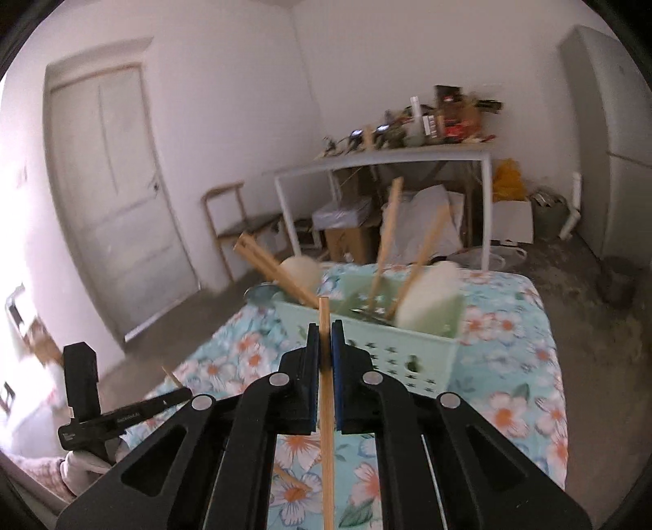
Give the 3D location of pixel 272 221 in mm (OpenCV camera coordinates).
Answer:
(-324, -306, 1565)

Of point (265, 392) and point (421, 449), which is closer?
point (421, 449)

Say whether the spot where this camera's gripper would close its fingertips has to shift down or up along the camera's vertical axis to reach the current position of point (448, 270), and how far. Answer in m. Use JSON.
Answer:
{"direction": "up", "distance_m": 0.036}

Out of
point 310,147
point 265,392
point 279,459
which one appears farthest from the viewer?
point 310,147

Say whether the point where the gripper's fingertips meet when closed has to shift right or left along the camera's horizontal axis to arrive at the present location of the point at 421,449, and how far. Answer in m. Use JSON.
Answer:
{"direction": "right", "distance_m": 0.023}

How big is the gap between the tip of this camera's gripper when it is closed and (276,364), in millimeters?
231

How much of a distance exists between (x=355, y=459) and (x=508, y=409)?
174 millimetres

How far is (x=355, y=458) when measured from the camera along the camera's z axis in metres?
0.200

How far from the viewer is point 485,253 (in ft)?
2.868

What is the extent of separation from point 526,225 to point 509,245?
0.200 meters

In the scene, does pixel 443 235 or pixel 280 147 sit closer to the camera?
pixel 443 235

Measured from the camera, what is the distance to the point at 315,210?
2433 mm

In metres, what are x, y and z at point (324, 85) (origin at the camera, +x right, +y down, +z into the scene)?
(0.021, -1.893, 2.083)

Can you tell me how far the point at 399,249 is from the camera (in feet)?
4.926

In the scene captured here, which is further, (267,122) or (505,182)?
(267,122)

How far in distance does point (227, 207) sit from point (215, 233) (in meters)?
0.290

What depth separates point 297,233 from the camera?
6.698 ft

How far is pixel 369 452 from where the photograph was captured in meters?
0.203

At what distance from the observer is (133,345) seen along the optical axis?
130.3 cm

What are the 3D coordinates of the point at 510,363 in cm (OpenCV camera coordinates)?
(23.5, 11.8, 23.2)

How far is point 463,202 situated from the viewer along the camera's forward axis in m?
1.310

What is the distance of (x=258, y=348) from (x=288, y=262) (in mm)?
145

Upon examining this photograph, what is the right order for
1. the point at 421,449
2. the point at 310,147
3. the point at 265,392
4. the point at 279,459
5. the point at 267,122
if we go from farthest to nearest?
the point at 310,147 → the point at 267,122 → the point at 279,459 → the point at 265,392 → the point at 421,449

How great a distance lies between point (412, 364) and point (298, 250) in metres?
1.422

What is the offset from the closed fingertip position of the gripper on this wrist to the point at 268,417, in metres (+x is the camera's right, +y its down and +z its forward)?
(-0.017, 0.008, -0.065)

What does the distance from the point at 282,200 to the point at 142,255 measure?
43.12 inches

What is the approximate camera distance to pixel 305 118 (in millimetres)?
2199
